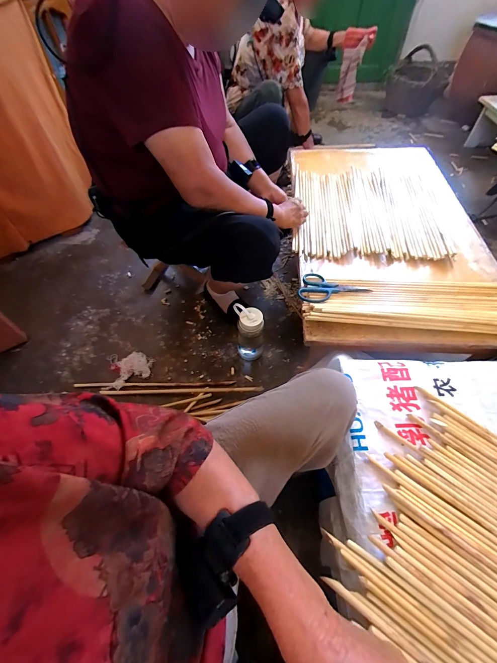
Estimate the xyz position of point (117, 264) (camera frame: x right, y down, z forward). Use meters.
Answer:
(-0.523, -0.267, 1.157)

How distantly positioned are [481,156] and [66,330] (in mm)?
1979

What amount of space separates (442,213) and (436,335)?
453mm

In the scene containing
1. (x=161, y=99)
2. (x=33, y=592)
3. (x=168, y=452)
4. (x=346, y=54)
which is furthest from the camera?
(x=346, y=54)

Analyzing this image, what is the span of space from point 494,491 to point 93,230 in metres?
1.519

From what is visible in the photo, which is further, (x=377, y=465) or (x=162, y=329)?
(x=162, y=329)

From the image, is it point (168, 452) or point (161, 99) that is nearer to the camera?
point (168, 452)

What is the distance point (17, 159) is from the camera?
1.015 meters

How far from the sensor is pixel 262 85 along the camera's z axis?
1100 millimetres

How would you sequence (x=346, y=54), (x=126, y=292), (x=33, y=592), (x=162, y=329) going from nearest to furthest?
1. (x=33, y=592)
2. (x=162, y=329)
3. (x=126, y=292)
4. (x=346, y=54)

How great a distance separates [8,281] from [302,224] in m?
1.184

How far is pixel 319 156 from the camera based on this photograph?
3.652 feet

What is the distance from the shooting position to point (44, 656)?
0.497 feet

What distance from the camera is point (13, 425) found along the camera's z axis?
17.8cm

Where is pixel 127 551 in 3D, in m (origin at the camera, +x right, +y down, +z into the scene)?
(-0.090, 0.163, 0.214)

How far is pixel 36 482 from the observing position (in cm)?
16.2

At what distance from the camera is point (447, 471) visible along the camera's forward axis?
45.0 centimetres

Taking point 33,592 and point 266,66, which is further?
point 266,66

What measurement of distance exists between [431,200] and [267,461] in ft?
3.065

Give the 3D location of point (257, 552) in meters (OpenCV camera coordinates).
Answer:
(0.008, 0.182, 0.239)

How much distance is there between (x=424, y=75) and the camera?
5.282 feet

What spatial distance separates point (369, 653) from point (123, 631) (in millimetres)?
170

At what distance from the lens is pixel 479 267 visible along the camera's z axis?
0.758 m
